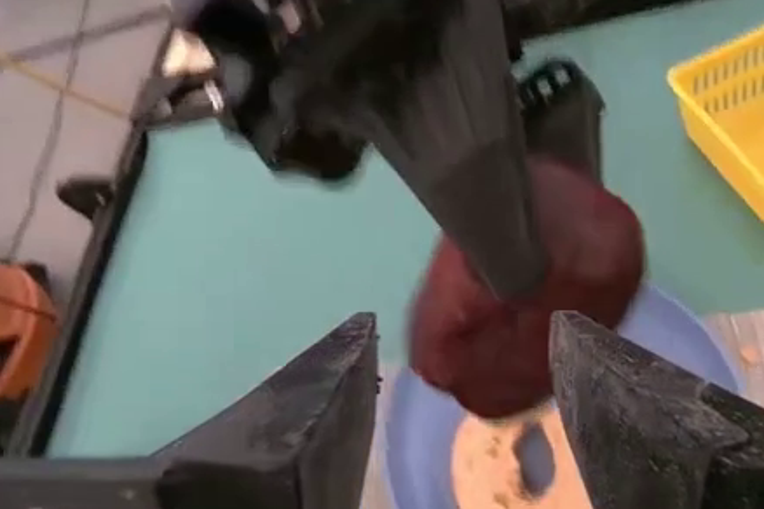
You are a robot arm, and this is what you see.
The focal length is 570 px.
(1) For the gripper to line up with the fruit seen at (586, 255), what vertical move in the end effector's frame is needed, in centimeters? Just the number. Use signs: + is up.
Solution: 0.3
(2) How far should I advance the hand so its fingertips are level with the fruit seen at (586, 255), in centimeters? Just the number.
Solution: 3.6
(3) Lateral offset, tool tip to the fruit seen at (586, 255), in centimeters? Just the number. Count right as positive.
Solution: 3.0
